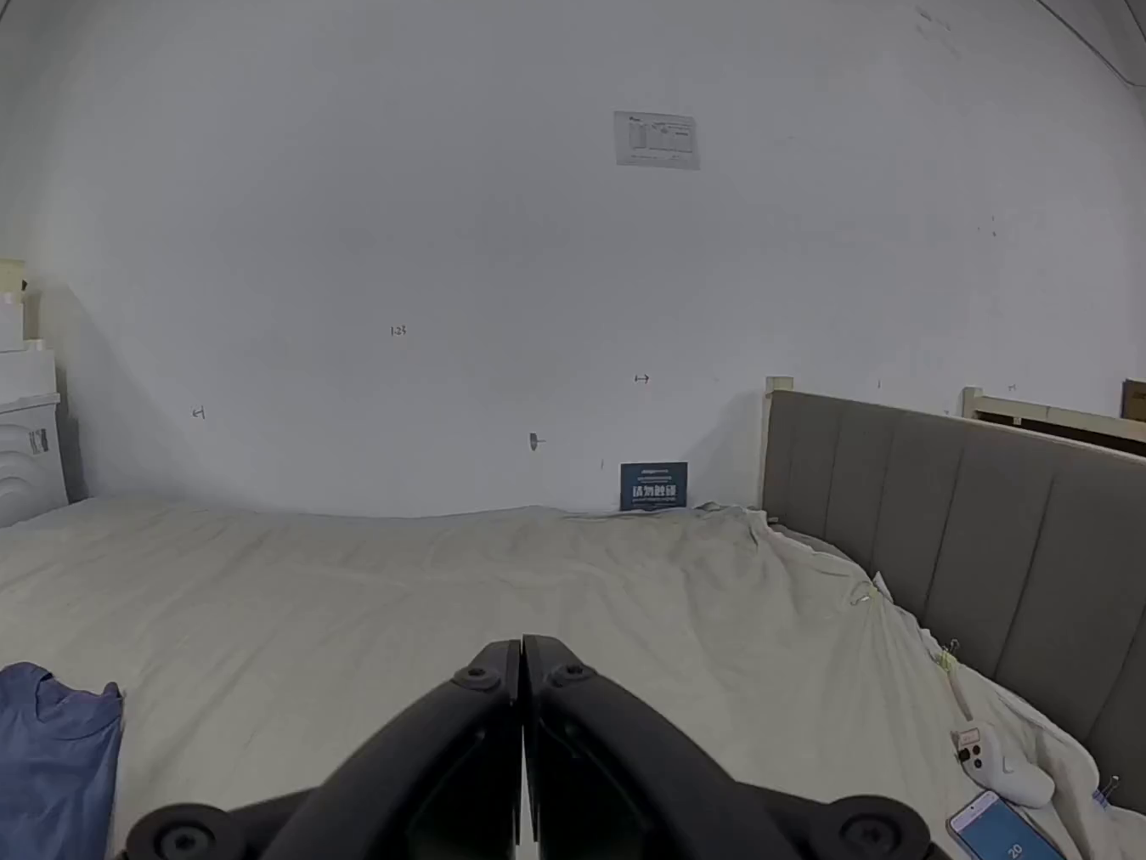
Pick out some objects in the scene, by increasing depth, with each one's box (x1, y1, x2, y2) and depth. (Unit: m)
- white paper notice: [613, 111, 699, 170]; 1.087 m
- dark blue sign: [620, 462, 687, 511]; 1.216 m

